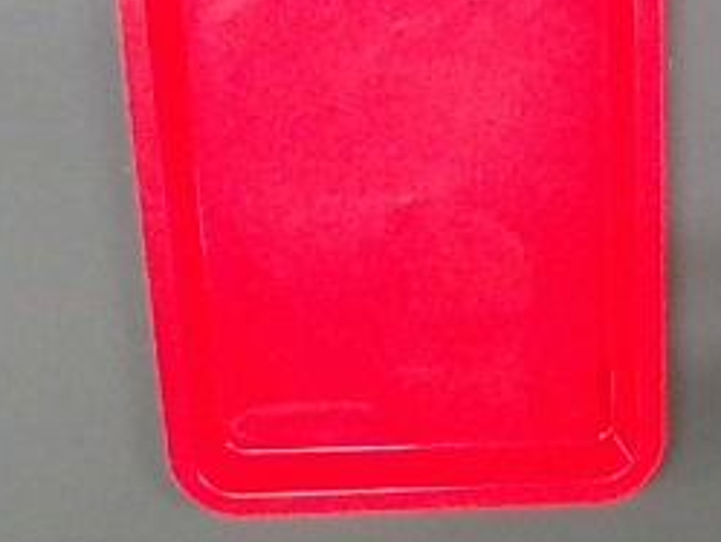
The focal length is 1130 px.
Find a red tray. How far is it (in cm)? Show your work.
Position in the image: (392, 186)
Edges: (141, 203), (664, 177)
Apparent span = √((664 − 141)² + (203 − 177)²) = 524 px
Actual span ≈ 26.6 cm
Distance from the camera = focal length × actual span ÷ apparent span = 1130 × 26.6 ÷ 524 = 57.4 cm
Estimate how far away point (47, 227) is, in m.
0.595
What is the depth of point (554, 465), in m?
0.614
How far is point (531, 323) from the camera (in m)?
0.609
